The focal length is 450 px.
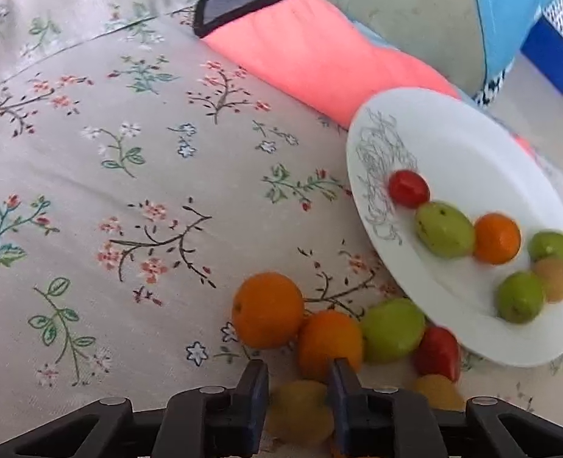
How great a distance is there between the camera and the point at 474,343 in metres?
0.212

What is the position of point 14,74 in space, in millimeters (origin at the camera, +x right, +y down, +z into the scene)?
(-159, -94, 226)

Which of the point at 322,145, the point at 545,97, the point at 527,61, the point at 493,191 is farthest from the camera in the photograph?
the point at 527,61

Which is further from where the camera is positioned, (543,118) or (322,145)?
(543,118)

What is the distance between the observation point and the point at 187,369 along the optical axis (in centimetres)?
17.2

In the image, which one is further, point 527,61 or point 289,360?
point 527,61

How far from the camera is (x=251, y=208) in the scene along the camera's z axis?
0.741 feet

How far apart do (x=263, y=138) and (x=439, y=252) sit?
0.117m

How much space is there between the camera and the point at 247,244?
21.3cm

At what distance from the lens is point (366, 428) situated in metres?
0.095

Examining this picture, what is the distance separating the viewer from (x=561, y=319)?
0.250 meters

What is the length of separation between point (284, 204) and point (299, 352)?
8.3 centimetres

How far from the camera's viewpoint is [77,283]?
17.5cm

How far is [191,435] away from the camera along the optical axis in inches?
3.18

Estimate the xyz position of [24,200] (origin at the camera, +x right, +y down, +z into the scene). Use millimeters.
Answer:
(-118, -15, 186)

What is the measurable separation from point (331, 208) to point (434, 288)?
6.9 cm

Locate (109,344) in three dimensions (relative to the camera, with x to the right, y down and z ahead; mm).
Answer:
(-68, 44, 166)

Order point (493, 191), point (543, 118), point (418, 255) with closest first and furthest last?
point (418, 255) → point (493, 191) → point (543, 118)

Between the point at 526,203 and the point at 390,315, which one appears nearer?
the point at 390,315

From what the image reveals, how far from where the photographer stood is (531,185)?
0.316 m

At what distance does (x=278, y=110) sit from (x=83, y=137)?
120 mm

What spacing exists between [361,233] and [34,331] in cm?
16.7

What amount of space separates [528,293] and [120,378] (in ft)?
0.693
